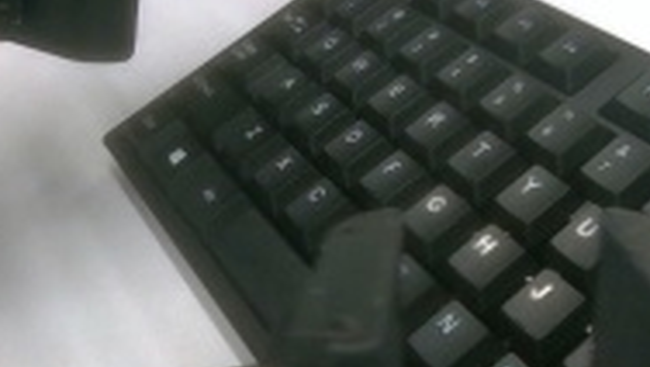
[request] Which is closer to the camera if you compare the surface at (19, 102) and the surface at (67, 174)?
[reply] The surface at (67, 174)
[request] The surface at (503, 136) to the surface at (326, 15), how far?
[reply] 3.5 in
[request] Let me check the distance from the surface at (19, 102) to the surface at (67, 174).
[reply] 2.4 in
[request] From where this photo was taken, how far away is the surface at (43, 275)?
[reply] 9.8 in
[request] Looking at this photo, what's the depth of the surface at (326, 15)?
[reply] 10.1 in
